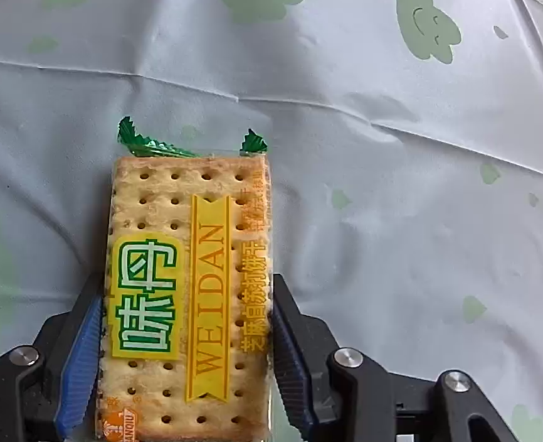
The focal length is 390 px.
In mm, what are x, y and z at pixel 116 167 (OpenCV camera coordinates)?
(-45, -15, 105)

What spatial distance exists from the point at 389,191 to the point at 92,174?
110 mm

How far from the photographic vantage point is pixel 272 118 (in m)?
0.14

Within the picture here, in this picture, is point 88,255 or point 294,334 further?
point 88,255

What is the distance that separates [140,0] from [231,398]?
0.16 metres

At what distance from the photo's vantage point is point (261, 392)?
92mm

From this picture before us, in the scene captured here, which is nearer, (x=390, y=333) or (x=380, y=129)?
(x=390, y=333)

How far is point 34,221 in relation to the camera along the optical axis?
111 mm

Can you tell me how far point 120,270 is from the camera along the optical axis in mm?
92

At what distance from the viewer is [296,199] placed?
0.442 feet

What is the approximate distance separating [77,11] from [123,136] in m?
0.08

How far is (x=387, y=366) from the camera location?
12.5 centimetres

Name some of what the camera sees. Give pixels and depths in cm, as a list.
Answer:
- tablecloth (380, 93): 15.9 cm
- green-edged cracker packet (192, 244): 9.7 cm

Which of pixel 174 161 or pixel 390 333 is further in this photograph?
pixel 390 333

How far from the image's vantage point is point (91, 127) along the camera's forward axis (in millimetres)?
126

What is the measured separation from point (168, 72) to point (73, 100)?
3.9 centimetres

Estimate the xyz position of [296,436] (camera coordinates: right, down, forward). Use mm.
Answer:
(12, 69, 112)

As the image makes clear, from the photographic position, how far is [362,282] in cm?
13.2
